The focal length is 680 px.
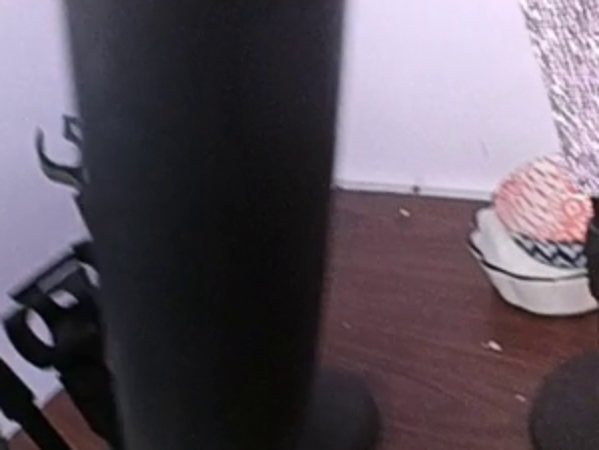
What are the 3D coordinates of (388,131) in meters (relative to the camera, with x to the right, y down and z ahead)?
(0.093, -0.098, 0.700)

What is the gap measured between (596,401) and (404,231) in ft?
0.940

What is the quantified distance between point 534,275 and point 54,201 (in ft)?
1.494

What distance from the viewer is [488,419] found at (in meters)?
0.415

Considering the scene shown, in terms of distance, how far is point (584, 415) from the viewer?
370 millimetres

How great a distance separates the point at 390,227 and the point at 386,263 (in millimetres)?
56

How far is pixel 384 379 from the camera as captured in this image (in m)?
0.480

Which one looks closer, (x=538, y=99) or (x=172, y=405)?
(x=172, y=405)

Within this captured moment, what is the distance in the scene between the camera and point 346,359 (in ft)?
1.678

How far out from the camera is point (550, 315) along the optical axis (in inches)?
18.43

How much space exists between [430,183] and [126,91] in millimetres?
691

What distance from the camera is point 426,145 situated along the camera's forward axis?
679 millimetres

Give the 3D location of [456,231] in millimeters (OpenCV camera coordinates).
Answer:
(141, 4, 603)

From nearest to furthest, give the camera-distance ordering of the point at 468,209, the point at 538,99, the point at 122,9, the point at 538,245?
the point at 122,9 → the point at 538,245 → the point at 538,99 → the point at 468,209

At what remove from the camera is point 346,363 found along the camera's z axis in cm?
50.6

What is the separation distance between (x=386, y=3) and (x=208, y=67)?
2.027 feet

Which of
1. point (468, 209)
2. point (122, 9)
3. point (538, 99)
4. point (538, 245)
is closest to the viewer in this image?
point (122, 9)

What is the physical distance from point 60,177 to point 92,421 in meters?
0.204

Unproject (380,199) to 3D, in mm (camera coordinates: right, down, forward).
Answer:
(83, -27, 693)

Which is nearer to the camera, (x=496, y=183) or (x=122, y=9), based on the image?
(x=122, y=9)

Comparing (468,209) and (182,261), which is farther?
(468,209)

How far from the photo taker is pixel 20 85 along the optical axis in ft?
2.015

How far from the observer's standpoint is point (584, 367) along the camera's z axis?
0.403m
